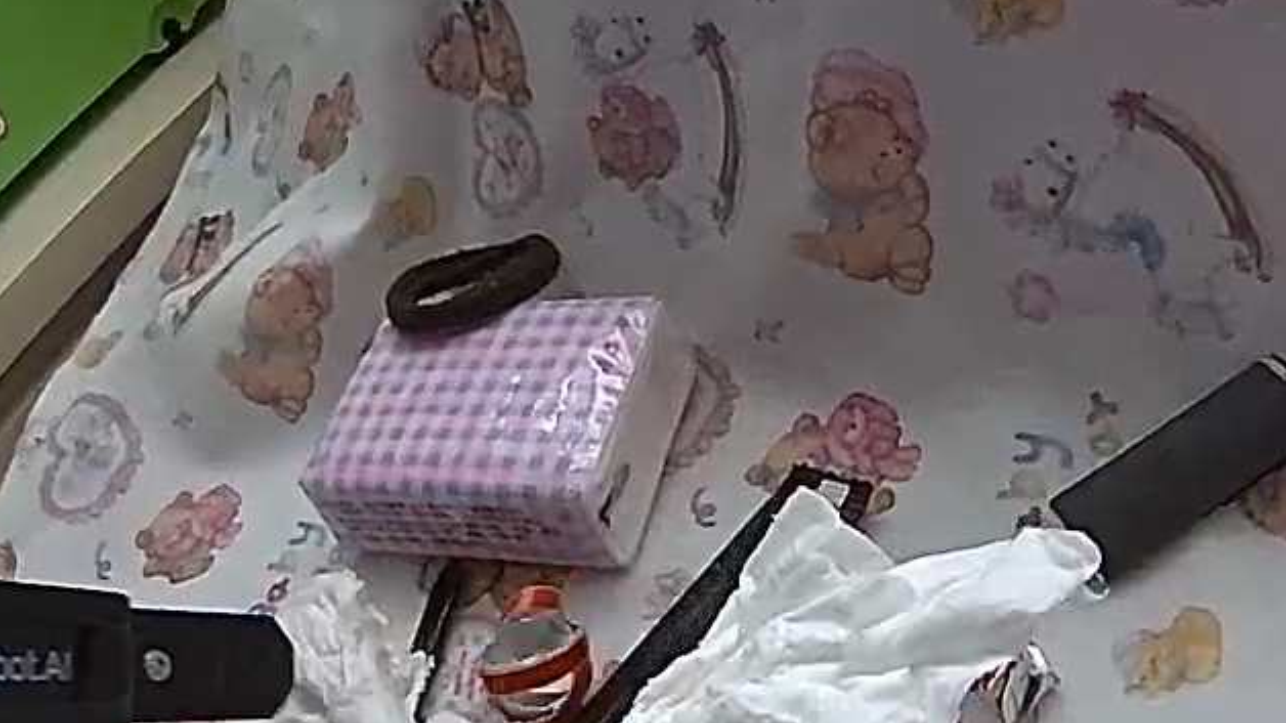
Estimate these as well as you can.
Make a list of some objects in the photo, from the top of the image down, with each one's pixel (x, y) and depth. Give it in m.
black hair tie: [457, 291]; 0.257 m
pink checkered tissue pack: [543, 431]; 0.235 m

